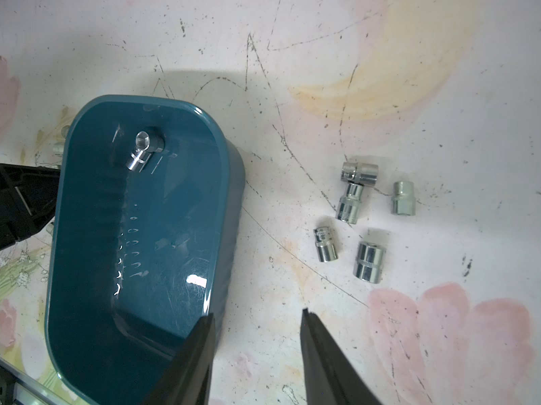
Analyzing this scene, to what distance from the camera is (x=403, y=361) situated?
190 millimetres

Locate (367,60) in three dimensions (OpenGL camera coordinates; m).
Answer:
(0.079, 0.109, -0.191)

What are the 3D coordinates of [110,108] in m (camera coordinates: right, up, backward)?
(-0.139, 0.076, -0.185)

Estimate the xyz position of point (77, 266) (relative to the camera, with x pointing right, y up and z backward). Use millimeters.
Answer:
(-194, -60, -216)

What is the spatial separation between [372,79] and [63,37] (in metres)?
0.38

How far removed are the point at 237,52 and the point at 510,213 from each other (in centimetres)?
25.1

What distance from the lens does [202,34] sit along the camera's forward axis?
0.746ft

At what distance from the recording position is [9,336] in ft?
1.05

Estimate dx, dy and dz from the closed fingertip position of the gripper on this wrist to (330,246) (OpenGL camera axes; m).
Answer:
(0.054, 0.016, -0.093)

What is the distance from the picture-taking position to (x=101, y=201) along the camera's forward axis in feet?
0.75

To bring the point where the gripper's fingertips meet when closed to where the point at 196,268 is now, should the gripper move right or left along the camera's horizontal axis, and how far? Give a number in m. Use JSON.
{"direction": "left", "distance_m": 0.071}

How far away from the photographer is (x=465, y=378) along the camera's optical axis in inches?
7.10

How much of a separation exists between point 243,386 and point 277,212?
164mm

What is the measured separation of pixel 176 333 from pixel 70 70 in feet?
1.10

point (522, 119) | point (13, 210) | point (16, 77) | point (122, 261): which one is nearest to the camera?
point (522, 119)

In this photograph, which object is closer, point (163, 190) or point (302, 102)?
point (302, 102)

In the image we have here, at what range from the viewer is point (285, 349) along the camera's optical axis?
0.701ft

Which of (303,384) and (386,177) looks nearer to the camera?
(386,177)

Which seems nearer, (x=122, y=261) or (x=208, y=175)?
(x=208, y=175)

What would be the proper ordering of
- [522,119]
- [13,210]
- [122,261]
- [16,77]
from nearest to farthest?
[522,119] → [13,210] → [122,261] → [16,77]

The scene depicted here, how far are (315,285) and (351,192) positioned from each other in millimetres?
82

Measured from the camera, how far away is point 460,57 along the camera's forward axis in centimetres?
17.6

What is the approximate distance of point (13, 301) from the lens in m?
0.32

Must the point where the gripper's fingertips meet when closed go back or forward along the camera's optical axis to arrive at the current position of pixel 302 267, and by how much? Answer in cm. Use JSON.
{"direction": "forward", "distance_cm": 11.2}

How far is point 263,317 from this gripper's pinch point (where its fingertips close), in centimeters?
13.3

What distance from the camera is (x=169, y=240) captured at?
240 millimetres
